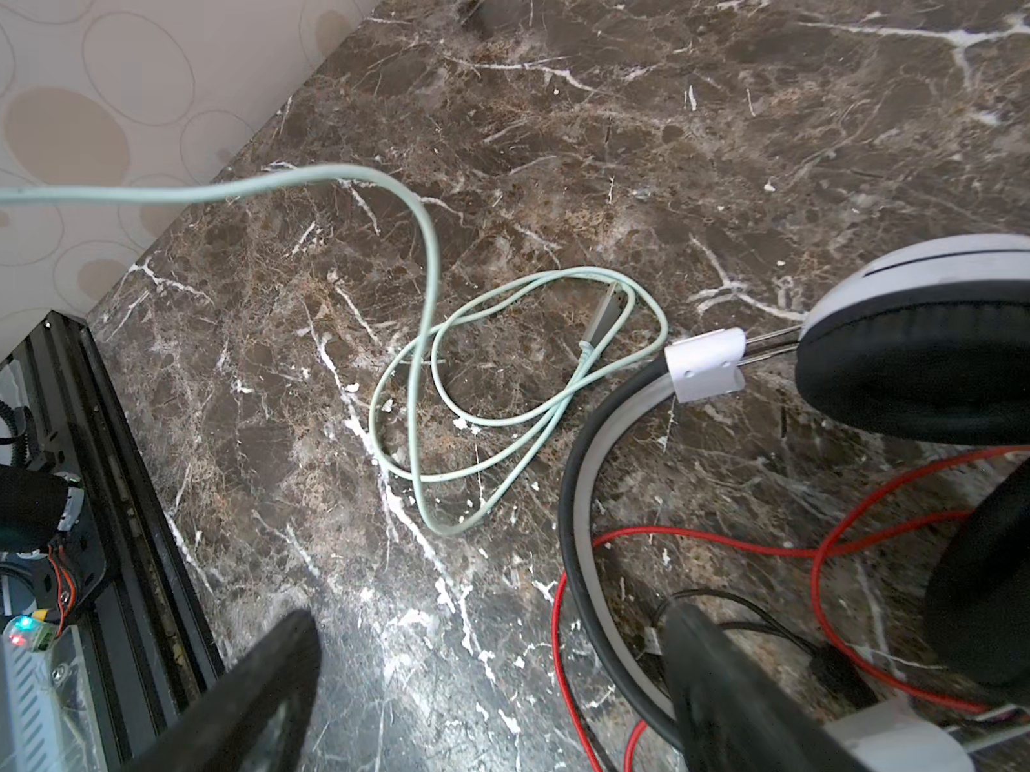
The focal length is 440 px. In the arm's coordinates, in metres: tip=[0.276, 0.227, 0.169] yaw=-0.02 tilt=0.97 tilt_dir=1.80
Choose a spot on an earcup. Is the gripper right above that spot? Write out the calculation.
Earcup: at (926, 364)
Where the gripper would land: (576, 620)
Gap right in the image: about 0.138 m
Gap up in the image: about 0.076 m
Image right, in the arm's axes = (cos(yaw), sin(yaw)) = (cos(-0.02), sin(-0.02)) = (1.000, -0.020)
Image up, in the arm's axes = (-sin(yaw), cos(yaw)) = (0.020, 1.000)
Move = gap right * image right + gap up * image up = 0.138 * (1.000, -0.020) + 0.076 * (0.020, 1.000) = (0.140, 0.073) m
Target = tip + move = (0.276, 0.227) + (0.140, 0.073) = (0.416, 0.300) m
Length of the move = sqrt(0.140^2 + 0.073^2) = 0.158 m
Lined up (within 0.02 m)? 0.158 >= 0.02, so no
